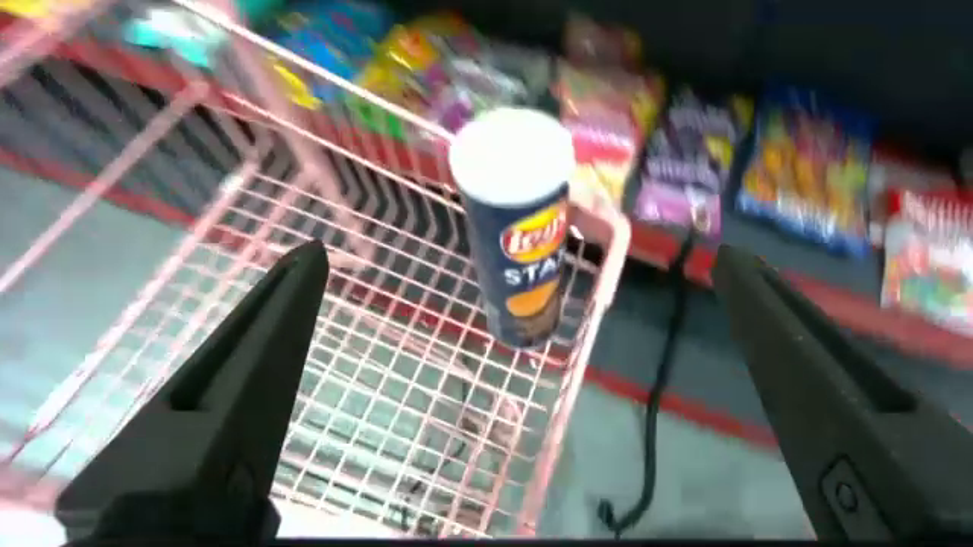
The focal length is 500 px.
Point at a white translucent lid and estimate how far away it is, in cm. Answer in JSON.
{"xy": [511, 151], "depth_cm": 28.8}
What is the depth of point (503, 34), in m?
0.785
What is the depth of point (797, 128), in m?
0.696
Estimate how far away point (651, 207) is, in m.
0.639
